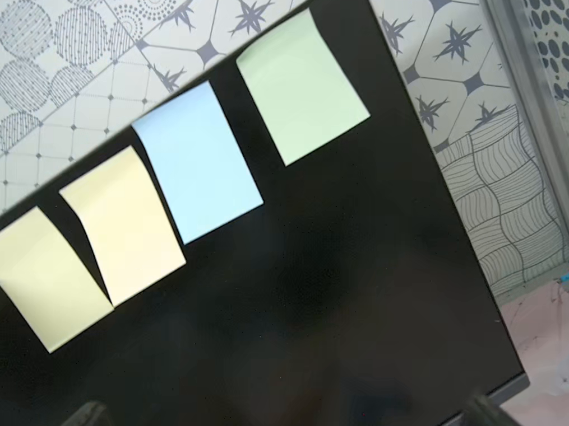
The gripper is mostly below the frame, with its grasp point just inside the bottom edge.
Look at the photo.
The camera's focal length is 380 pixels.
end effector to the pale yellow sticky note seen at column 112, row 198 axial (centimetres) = 14.7
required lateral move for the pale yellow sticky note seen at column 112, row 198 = left
